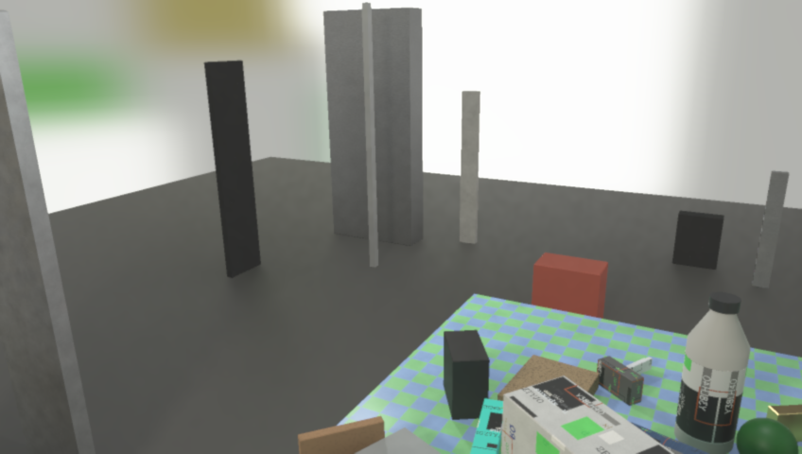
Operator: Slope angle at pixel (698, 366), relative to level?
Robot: 90 degrees
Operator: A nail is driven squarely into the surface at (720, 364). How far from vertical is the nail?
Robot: 90 degrees
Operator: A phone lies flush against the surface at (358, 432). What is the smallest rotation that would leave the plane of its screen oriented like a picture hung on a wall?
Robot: 1 degree
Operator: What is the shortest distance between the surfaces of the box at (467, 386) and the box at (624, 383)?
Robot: 16.1 cm
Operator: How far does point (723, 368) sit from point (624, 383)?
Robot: 14.5 cm
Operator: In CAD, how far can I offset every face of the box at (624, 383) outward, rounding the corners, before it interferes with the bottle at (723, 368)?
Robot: 5.3 cm
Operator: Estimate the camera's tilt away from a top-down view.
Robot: 73 degrees
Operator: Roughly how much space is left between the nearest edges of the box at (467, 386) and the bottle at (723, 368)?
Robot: 21.6 cm
